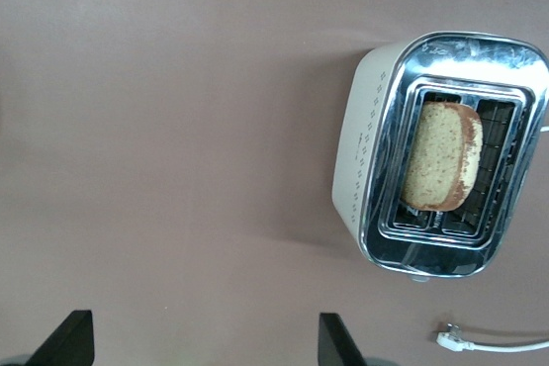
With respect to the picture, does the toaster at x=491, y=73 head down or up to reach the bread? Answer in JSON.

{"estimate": "down"}

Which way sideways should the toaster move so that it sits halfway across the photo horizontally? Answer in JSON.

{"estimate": "left"}

